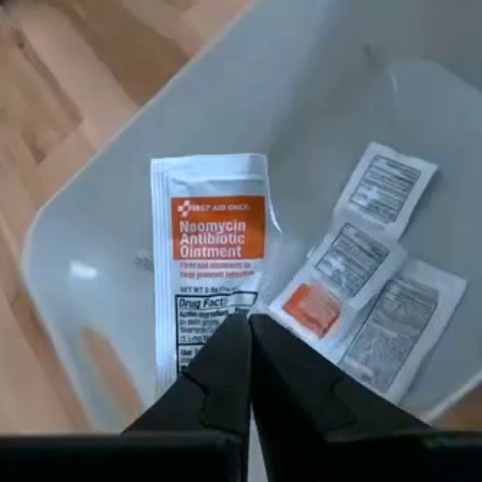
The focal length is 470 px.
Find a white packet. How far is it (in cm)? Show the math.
Position in the image: (397, 335)
Endpoints: (370, 305), (433, 344)
Size in pixels = sqrt((433 - 370)**2 + (344 - 305)**2) = 74 px
Actual size ~ 2.7 cm
Depth = focal length * actual size / size in pixels = 470 * 2.7 / 74 = 17.1 cm
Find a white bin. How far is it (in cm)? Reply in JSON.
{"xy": [433, 72], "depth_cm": 20.9}
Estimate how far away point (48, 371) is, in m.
0.252
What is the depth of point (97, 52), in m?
0.308
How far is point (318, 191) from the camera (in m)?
0.219
